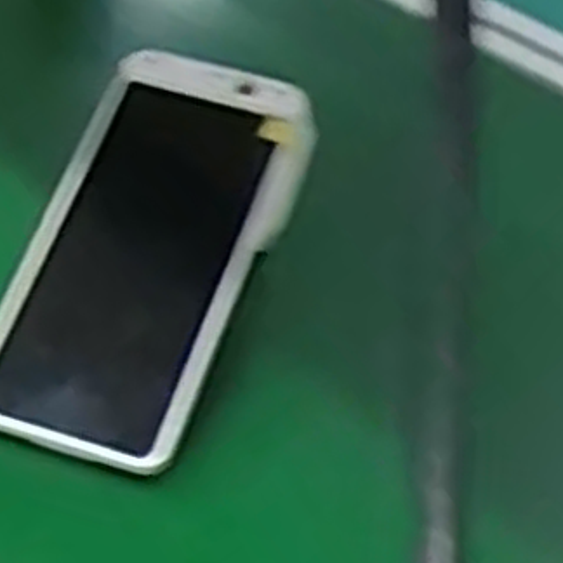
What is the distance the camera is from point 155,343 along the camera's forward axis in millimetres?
463

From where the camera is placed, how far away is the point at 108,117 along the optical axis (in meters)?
0.54

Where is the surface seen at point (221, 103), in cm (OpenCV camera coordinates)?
(-2.6, -7.6, 54.0)

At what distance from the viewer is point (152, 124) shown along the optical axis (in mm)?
533

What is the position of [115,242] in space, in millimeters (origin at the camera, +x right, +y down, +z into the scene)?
(-66, -16, 499)

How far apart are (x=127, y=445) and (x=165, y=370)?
31mm

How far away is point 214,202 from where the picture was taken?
505mm

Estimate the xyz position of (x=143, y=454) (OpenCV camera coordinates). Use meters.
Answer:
(-0.050, 0.063, 0.448)

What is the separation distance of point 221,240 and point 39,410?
3.84 inches

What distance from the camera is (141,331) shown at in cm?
46.6

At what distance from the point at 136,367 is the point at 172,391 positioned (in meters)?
0.02

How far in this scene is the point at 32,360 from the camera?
475 millimetres

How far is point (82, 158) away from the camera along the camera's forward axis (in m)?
0.53

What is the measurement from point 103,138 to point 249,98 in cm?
6.5

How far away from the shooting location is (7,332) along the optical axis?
48.1 cm

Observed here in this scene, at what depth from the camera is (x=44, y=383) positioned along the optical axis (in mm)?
466
